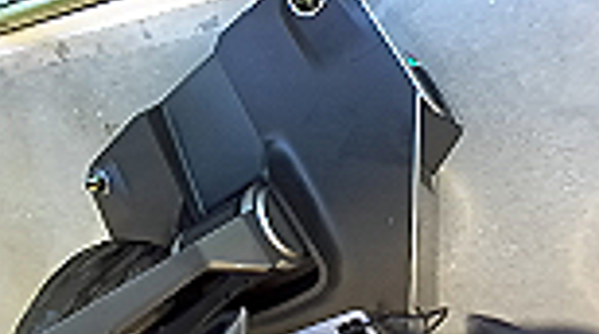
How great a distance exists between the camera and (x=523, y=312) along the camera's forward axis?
709mm

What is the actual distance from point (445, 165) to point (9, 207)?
1.541m

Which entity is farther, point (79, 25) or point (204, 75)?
point (79, 25)

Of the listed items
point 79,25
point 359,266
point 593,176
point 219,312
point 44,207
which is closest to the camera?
point 219,312

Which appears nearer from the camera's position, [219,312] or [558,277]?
[219,312]

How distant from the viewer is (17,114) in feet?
4.073

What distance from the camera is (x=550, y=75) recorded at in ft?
2.046

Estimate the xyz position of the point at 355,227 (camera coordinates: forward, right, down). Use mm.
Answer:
(473, 76, 82)

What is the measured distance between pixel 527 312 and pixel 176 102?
81.3cm

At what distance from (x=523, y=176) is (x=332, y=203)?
1.395 feet

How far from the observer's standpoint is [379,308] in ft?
1.551

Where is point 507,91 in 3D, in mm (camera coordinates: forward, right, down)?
(650, 392, -143)

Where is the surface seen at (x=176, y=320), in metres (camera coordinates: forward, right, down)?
(0.333, -0.115, 0.145)

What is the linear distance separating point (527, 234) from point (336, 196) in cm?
45.3

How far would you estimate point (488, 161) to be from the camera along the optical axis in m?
0.683

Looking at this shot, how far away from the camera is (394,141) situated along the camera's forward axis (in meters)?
0.446

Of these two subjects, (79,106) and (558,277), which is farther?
(79,106)

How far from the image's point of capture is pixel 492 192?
0.689m

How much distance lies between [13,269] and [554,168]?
5.938ft

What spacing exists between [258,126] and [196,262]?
0.237 meters

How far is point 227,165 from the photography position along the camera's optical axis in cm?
60.6

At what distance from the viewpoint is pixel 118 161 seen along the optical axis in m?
0.690

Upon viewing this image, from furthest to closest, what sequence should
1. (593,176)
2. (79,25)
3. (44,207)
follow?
(44,207), (79,25), (593,176)
